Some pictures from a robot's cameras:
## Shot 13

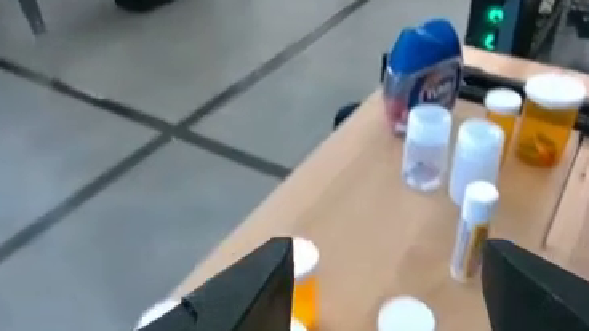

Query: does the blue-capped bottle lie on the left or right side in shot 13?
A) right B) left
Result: A)
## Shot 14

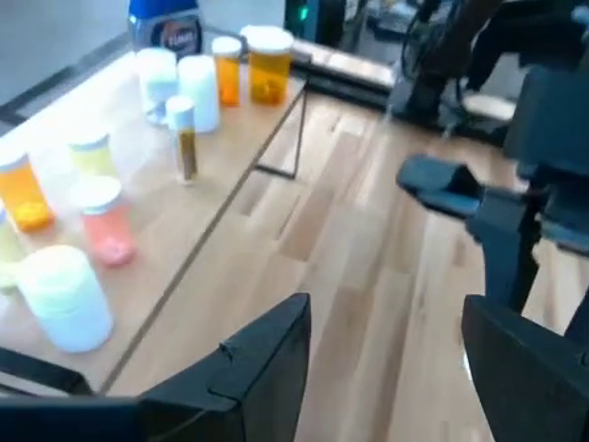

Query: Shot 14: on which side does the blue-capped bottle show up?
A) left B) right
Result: A)
